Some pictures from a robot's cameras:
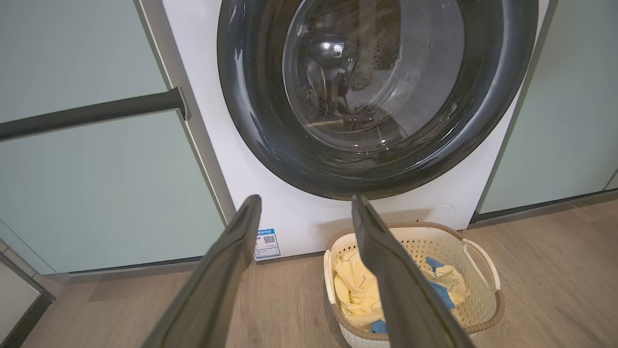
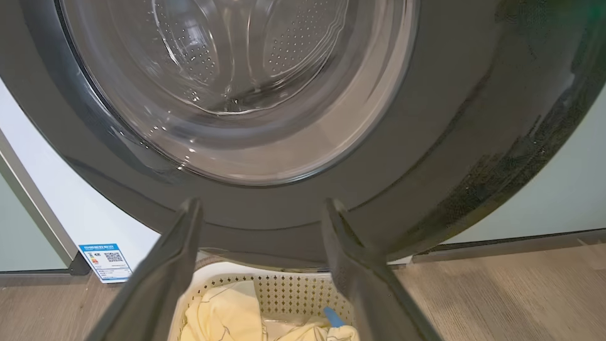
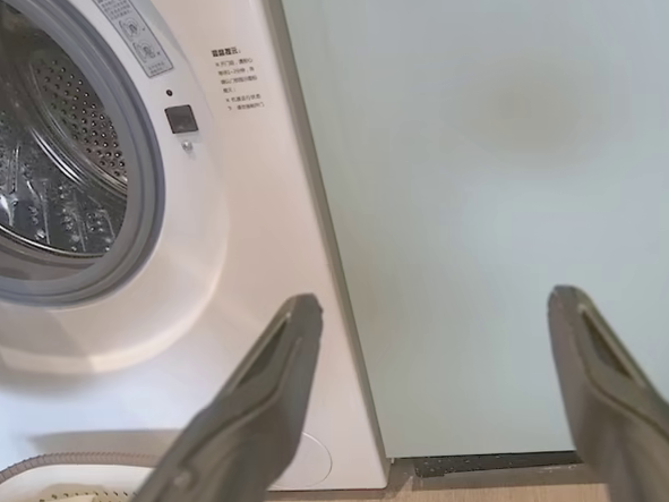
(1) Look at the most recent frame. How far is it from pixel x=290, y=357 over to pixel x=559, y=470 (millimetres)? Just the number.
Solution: 661
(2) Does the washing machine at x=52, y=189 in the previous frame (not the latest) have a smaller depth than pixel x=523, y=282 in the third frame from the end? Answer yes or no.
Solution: Yes
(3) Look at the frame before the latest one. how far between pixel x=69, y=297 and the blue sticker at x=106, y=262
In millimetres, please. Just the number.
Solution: 156
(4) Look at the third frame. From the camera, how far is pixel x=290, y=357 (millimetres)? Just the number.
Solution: 95
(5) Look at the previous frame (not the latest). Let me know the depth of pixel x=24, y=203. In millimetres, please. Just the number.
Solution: 401
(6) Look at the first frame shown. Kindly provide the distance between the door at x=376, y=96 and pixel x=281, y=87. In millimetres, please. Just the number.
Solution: 178
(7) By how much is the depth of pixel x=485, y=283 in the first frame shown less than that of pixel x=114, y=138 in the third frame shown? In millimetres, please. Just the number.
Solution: 123
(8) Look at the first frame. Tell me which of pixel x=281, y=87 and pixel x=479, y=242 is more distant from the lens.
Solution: pixel x=479, y=242
